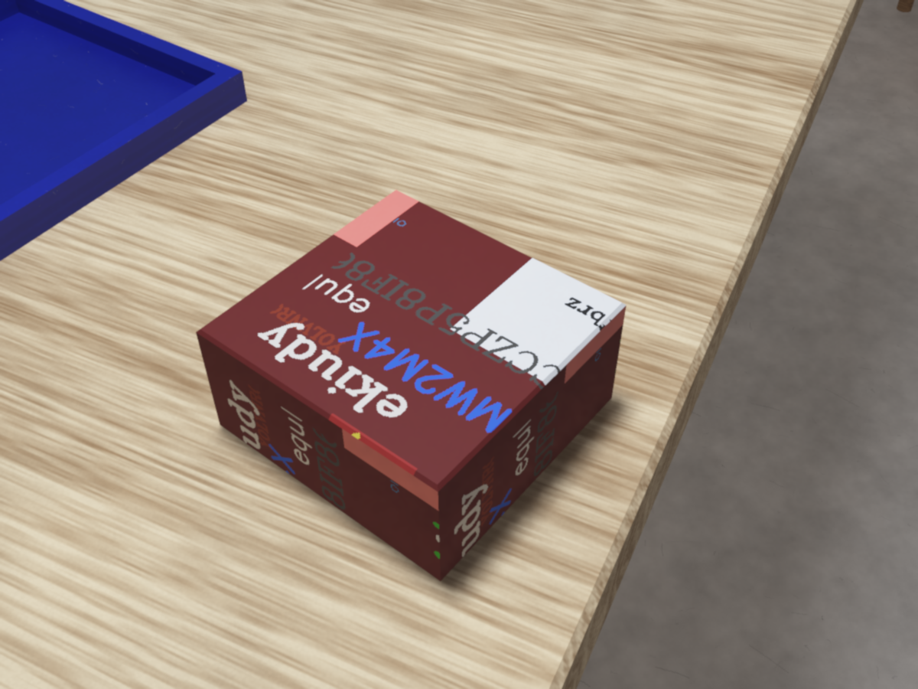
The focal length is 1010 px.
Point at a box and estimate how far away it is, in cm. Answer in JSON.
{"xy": [414, 374], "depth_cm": 21.1}
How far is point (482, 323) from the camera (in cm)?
22.2
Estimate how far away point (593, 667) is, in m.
1.019
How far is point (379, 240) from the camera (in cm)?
24.2
